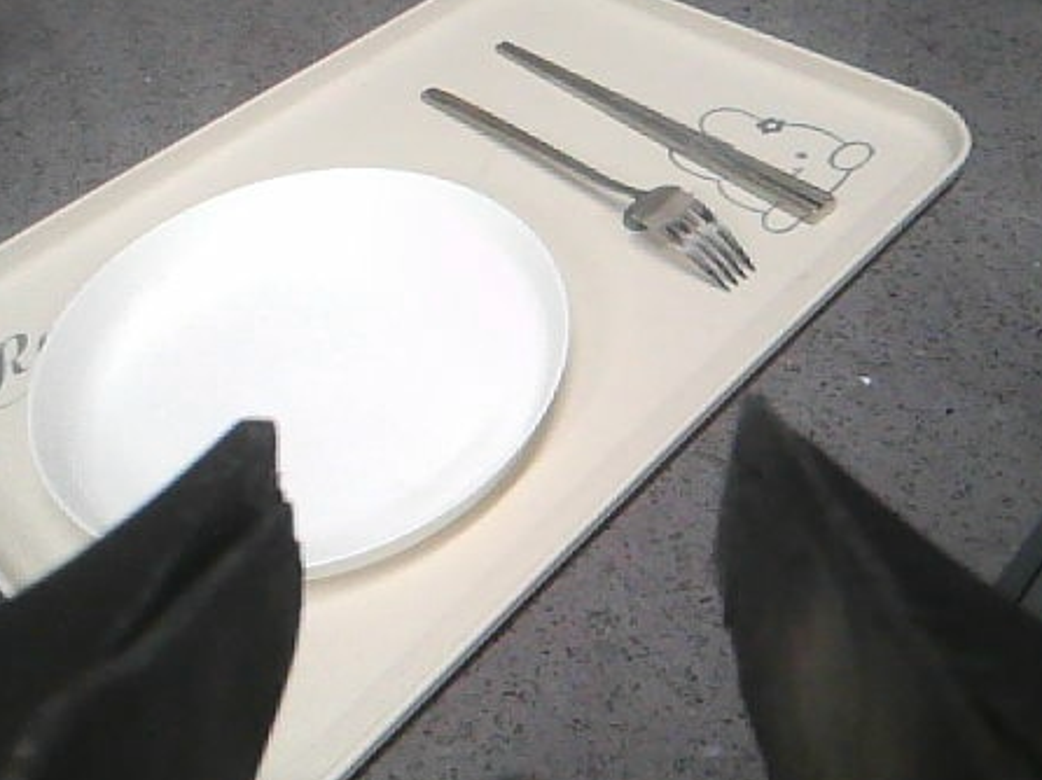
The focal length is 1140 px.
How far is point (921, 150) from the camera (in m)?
0.46
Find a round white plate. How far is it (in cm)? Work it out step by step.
Position in the image: (367, 309)
Edges: (61, 316), (545, 409)
Apparent size = √((545 − 61)² + (409 − 316)²) = 493 px
Physical size ≈ 18.1 cm
Distance from the camera = focal length × physical size / apparent size = 1140 × 18.1 / 493 = 41.9 cm
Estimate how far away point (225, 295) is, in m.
0.44
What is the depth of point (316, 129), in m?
0.52
